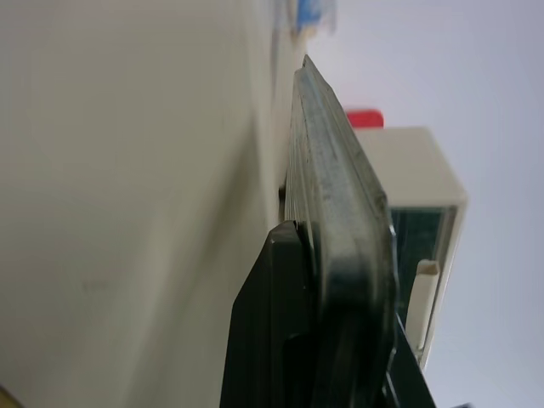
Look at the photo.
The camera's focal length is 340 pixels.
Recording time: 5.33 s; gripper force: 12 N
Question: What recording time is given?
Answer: 5.33 s

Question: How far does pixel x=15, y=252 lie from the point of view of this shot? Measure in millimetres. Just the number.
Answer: 55

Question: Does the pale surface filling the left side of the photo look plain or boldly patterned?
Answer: Plain

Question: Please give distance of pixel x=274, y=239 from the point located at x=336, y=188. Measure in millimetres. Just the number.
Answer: 21

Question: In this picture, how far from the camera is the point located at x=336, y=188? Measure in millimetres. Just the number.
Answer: 65

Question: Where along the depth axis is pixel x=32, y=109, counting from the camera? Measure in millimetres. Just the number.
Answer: 57

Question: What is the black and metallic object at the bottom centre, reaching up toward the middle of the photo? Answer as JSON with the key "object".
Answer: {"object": "robot gripper"}

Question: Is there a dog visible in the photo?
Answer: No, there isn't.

